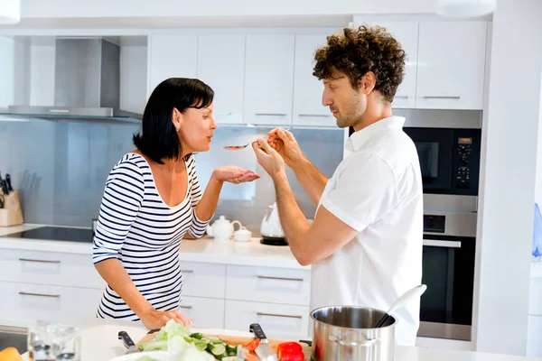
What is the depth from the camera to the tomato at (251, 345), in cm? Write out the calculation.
Opposite edges: (246, 348), (259, 339)
Physical size across the view: about 3.6 cm
Size in the image = sqrt((259 - 246)^2 + (348 - 339)^2) = 16 px
Focal length: about 560 px
Depth = focal length * physical size / size in the image = 560 * 3.6 / 16 = 126.0 cm
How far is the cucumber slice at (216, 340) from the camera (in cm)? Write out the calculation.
Opposite edges: (206, 336), (223, 341)
Physical size across the view: about 3.9 cm
Size in the image = sqrt((223 - 206)^2 + (341 - 336)^2) = 18 px
Depth = focal length * physical size / size in the image = 560 * 3.9 / 18 = 121.3 cm
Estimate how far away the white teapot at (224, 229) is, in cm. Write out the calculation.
Opposite edges: (207, 226), (241, 226)
Physical size across the view: about 20.5 cm
Size in the image = 241 - 207 = 34 px
Depth = focal length * physical size / size in the image = 560 * 20.5 / 34 = 337.6 cm
